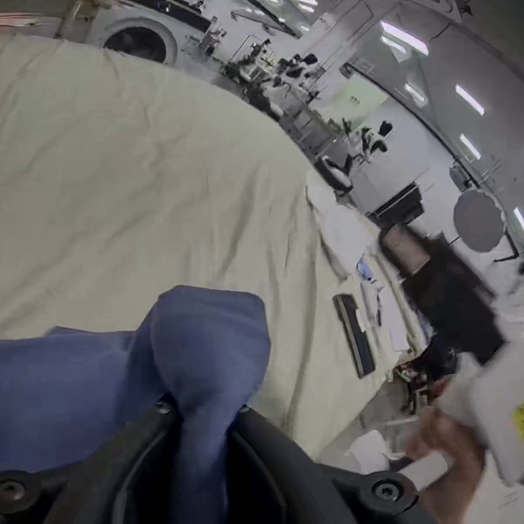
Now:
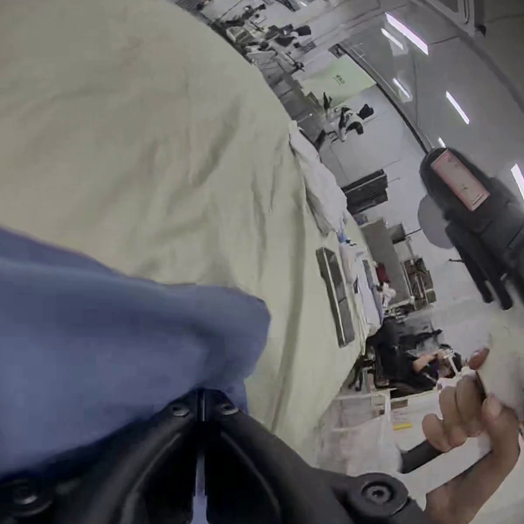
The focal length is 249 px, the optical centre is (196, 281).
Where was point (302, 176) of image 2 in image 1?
[317, 230]
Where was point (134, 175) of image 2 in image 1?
[176, 282]
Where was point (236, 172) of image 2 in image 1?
[252, 253]
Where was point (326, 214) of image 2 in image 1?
[342, 262]
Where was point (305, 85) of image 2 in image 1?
[323, 112]
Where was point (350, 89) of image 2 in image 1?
[366, 108]
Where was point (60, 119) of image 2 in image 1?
[124, 251]
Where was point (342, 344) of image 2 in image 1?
[361, 376]
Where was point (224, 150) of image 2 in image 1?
[241, 237]
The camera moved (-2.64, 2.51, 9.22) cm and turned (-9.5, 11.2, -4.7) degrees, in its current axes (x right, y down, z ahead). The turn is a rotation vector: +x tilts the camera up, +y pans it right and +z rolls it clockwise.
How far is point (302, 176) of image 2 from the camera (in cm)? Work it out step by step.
Match in image 1: (317, 230)
Lens distortion: too large to triangulate
Depth ≈ 43.9 cm
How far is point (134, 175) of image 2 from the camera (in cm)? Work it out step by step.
Match in image 1: (176, 282)
Lens distortion: too large to triangulate
Depth ≈ 14.8 cm
